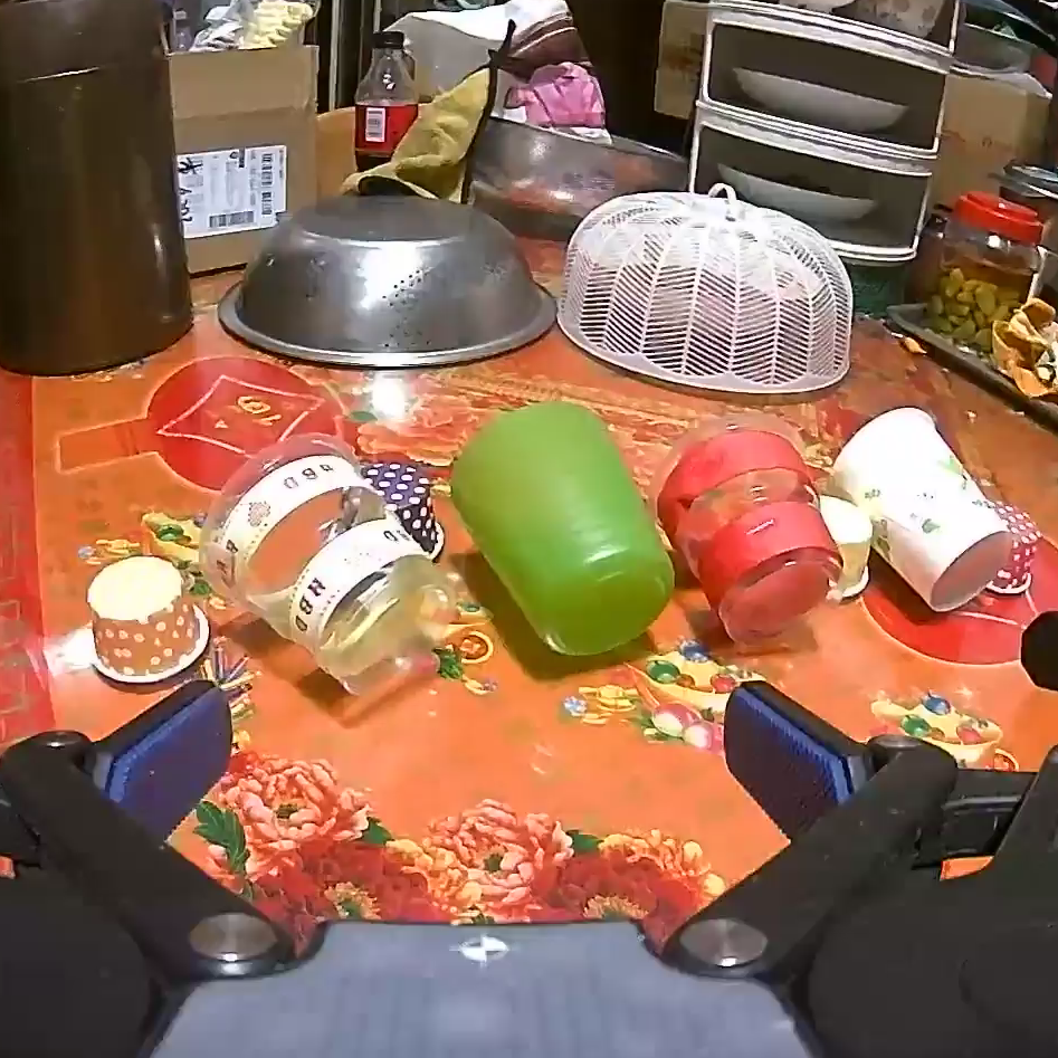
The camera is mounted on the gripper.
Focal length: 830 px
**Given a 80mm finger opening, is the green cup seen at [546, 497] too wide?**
no

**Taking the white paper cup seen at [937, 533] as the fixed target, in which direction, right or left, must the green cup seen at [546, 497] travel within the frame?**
right

